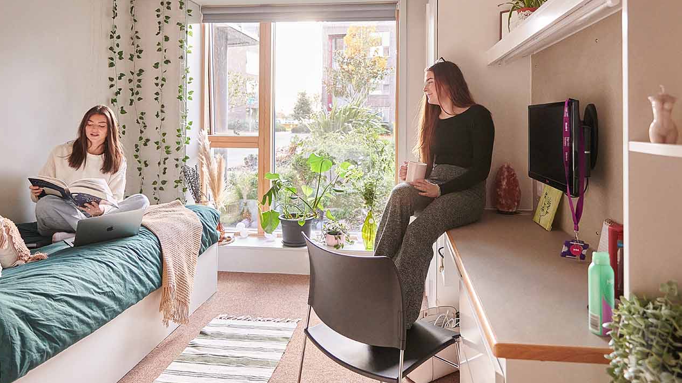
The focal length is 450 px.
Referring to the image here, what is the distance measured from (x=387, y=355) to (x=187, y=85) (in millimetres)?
3201

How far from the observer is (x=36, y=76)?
3.06 meters

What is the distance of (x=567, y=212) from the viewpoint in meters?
2.08

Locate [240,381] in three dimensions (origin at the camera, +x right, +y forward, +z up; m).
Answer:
(-0.49, 2.30, -0.93)

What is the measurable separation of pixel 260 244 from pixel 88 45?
6.98ft

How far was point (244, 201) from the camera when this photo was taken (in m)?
4.34

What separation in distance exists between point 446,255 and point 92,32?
3209 millimetres

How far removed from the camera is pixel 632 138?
35.2 inches

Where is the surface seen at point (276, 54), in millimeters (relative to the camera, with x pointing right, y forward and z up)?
(-598, 4161, 1293)

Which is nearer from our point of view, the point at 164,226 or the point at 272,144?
the point at 164,226

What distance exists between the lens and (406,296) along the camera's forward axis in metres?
1.93

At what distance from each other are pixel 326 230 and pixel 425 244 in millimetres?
1952

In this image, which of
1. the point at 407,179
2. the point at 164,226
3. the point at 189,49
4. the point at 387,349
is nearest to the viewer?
the point at 387,349

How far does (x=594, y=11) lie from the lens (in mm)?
1375

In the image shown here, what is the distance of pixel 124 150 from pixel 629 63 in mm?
3938

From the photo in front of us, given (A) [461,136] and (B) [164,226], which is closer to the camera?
(A) [461,136]

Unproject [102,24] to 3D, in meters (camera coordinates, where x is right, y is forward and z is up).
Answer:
(-1.93, 3.62, 1.36)

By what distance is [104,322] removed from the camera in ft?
6.79

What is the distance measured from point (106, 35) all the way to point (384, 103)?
2.40 m

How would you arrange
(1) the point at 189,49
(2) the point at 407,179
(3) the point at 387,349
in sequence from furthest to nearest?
(1) the point at 189,49
(2) the point at 407,179
(3) the point at 387,349

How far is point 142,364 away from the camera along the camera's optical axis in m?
2.49

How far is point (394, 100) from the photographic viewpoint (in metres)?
3.97

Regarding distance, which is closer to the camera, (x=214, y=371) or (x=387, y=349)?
(x=387, y=349)
